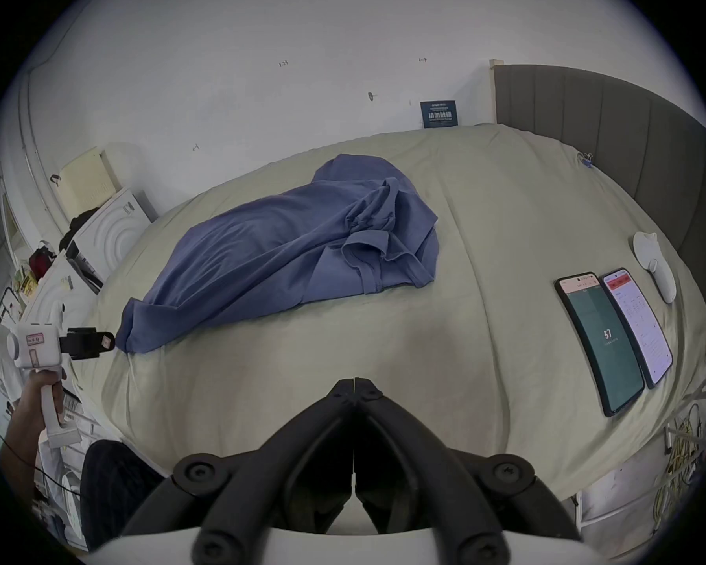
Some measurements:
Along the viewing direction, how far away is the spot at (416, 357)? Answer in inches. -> 7.3 in
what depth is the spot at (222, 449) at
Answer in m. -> 0.152 m
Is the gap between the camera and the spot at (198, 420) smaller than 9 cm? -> no
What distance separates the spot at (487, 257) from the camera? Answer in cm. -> 23.7 cm
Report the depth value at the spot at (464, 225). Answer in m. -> 0.284 m
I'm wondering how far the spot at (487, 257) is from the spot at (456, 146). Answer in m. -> 0.457 m
